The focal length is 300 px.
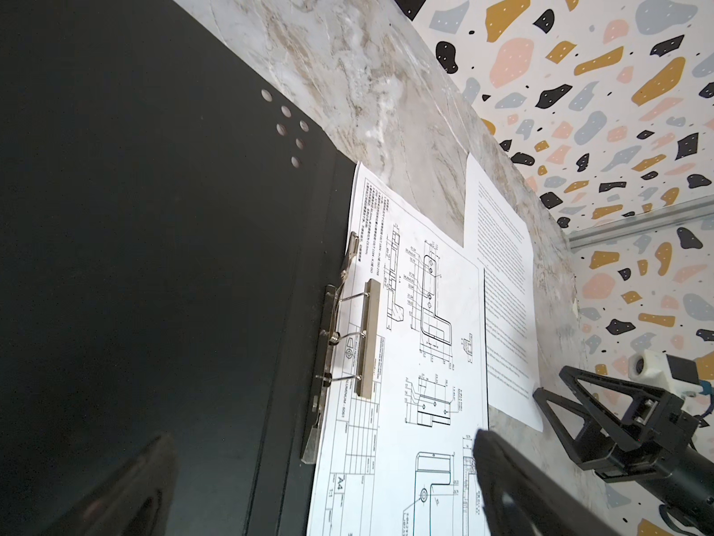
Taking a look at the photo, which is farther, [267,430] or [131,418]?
[267,430]

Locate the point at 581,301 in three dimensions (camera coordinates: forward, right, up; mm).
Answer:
(753, 519, -75)

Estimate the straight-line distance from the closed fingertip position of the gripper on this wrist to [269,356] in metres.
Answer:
0.074

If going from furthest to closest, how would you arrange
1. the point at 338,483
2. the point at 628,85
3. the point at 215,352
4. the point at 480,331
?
the point at 628,85 → the point at 480,331 → the point at 338,483 → the point at 215,352

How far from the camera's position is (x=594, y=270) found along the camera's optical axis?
75.8 centimetres

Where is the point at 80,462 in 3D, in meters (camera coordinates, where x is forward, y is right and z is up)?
(0.093, -0.098, -0.064)

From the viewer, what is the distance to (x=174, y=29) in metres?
0.154

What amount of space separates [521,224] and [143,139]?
544 millimetres

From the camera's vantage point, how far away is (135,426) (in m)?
0.106

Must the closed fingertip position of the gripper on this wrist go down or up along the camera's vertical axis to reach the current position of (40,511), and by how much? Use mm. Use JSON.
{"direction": "down", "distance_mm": 19}

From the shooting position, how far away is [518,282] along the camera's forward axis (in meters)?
0.461

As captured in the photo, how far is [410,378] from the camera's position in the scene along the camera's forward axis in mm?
238

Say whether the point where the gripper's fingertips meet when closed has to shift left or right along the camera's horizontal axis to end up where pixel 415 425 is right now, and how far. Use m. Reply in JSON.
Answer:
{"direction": "right", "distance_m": 0.055}

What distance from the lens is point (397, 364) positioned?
229mm

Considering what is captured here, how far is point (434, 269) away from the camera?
0.297 m

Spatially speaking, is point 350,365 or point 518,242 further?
point 518,242

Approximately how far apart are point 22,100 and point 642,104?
2.294ft

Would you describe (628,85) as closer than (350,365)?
No

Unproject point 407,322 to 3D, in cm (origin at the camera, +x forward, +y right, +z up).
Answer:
(25.1, 4.0, -4.3)

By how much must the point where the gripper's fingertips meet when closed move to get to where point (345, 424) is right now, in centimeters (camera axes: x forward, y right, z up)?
(9.1, 0.3, -3.6)

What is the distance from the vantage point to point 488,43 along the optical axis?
43.9 cm

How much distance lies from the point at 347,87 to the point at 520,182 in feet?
1.419

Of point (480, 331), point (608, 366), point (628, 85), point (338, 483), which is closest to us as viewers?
point (338, 483)

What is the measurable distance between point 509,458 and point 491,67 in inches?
20.42

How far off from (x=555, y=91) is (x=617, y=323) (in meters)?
0.488

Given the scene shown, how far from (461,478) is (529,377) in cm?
21.4

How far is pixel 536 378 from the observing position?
432 millimetres
